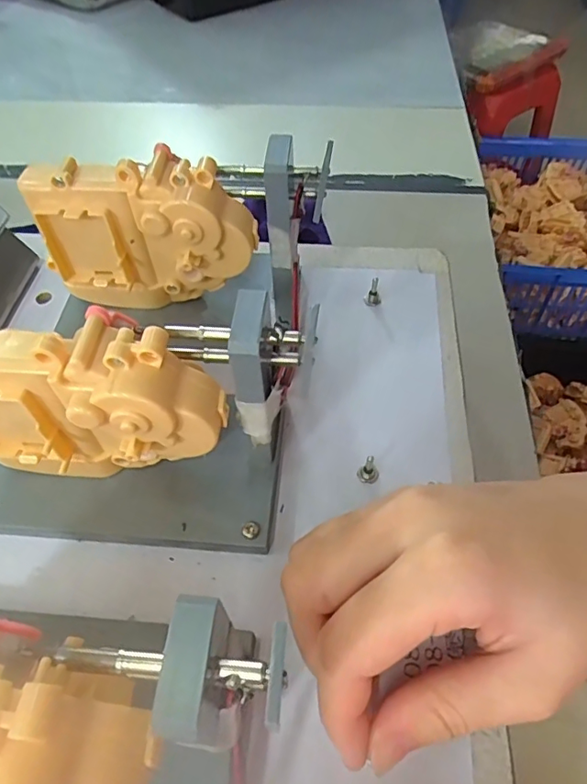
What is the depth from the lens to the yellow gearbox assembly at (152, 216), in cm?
24.5
